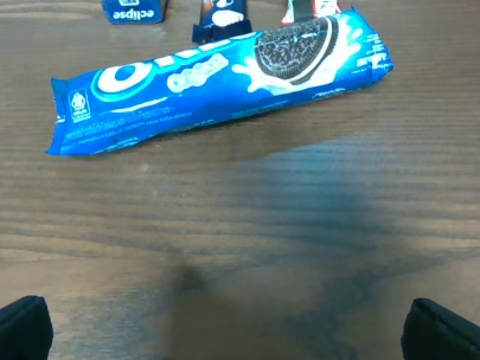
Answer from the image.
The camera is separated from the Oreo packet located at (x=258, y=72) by 19 cm.
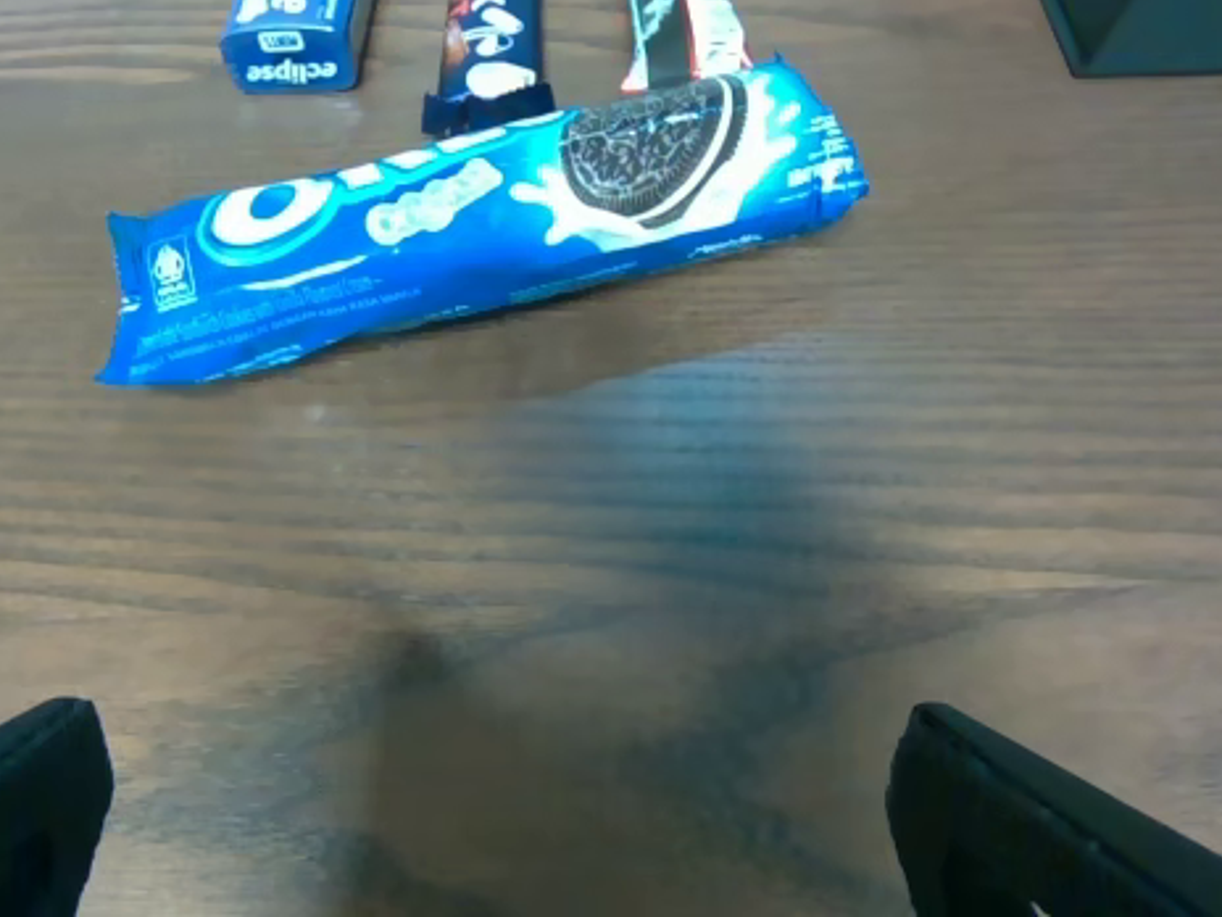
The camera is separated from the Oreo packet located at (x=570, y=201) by 19 cm.
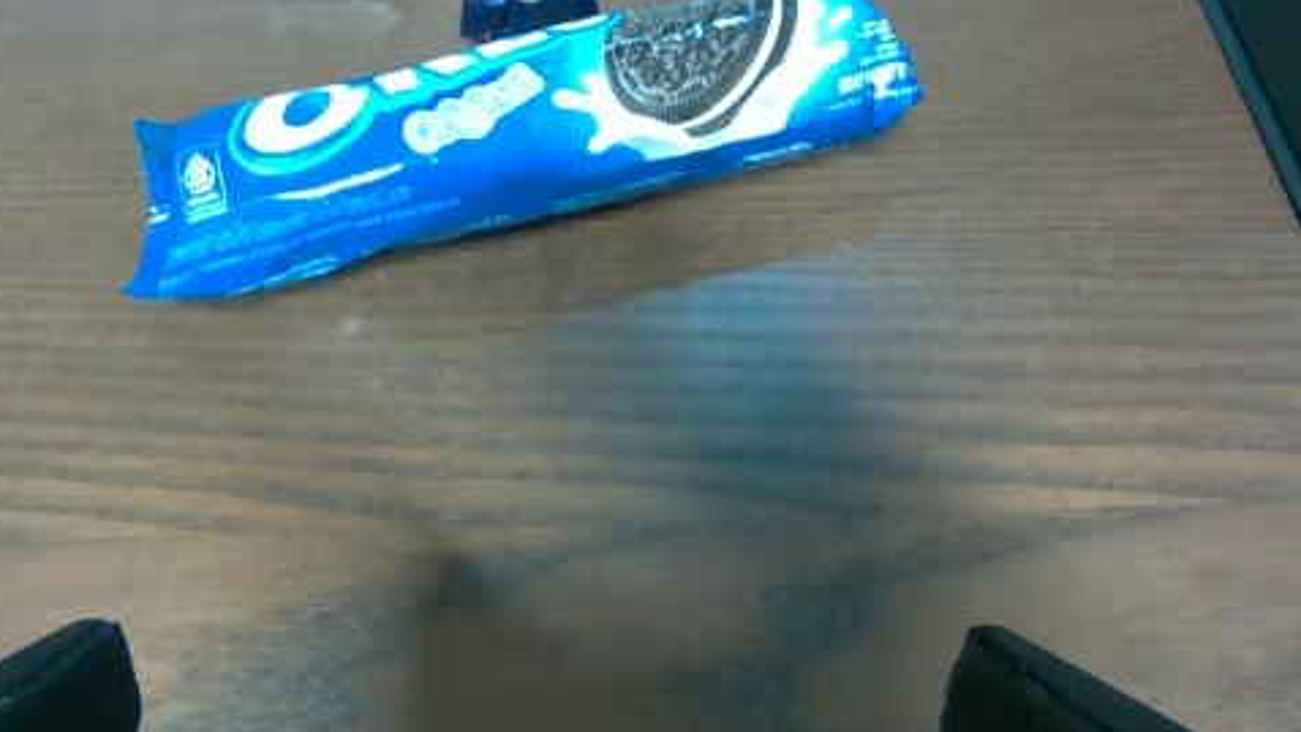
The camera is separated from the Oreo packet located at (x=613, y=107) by 19 cm.
